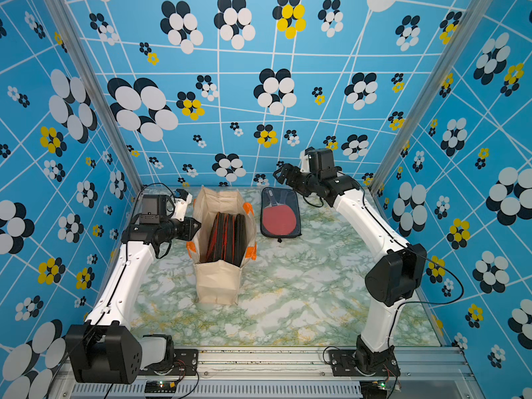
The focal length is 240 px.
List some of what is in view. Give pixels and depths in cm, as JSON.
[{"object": "ping pong set case three", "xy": [228, 219], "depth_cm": 90.1}, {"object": "ping pong set case one", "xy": [280, 218], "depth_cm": 108.0}]
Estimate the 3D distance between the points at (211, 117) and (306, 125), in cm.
39.0
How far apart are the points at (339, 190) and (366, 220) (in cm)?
10.0
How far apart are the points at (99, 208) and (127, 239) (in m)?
0.512
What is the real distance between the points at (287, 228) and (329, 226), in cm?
19.3
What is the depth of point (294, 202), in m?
1.137
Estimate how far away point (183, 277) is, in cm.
93.6
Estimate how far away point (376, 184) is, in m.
1.211
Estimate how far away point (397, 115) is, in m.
0.966
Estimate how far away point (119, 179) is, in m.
1.094
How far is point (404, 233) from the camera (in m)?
1.044
